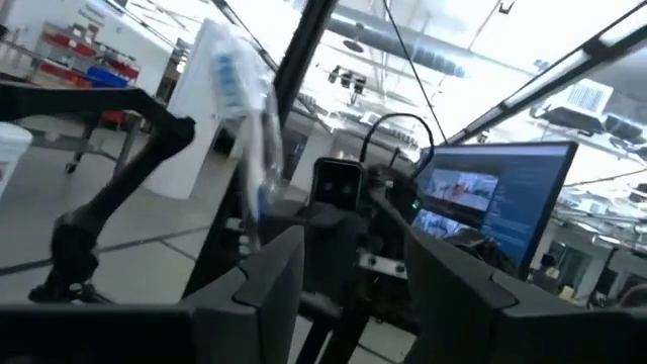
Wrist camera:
- depth of the surface at (150, 72): 4.81 m
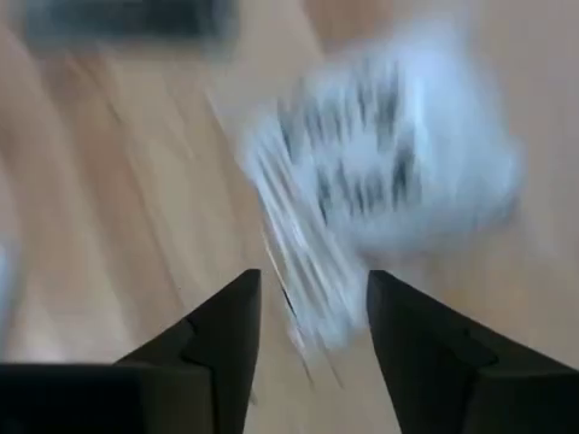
- depth of the surface at (89, 111): 0.18 m
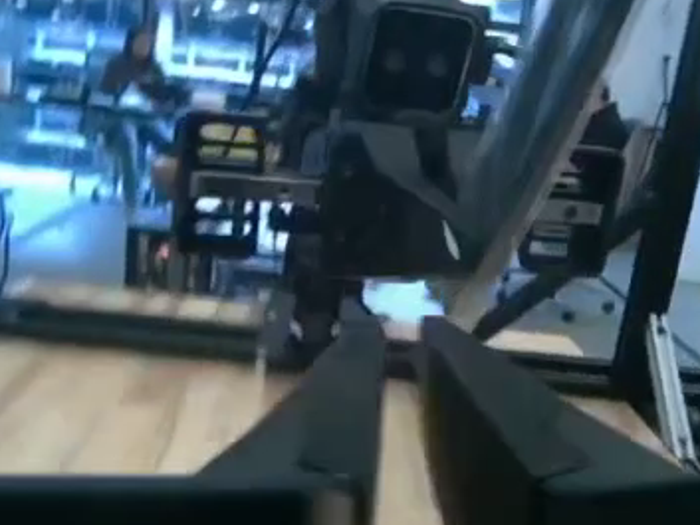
- depth of the surface at (465, 270): 0.18 m
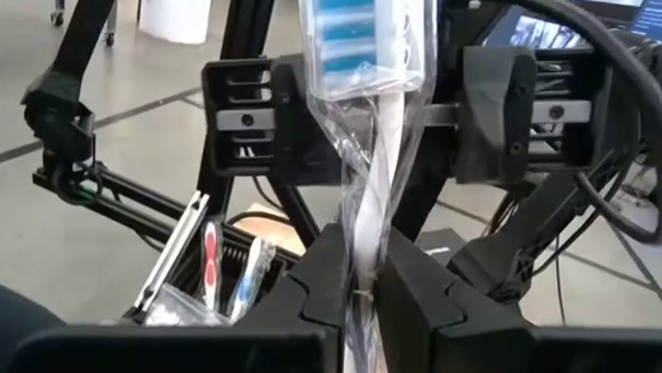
- depth of the surface at (448, 244): 0.77 m
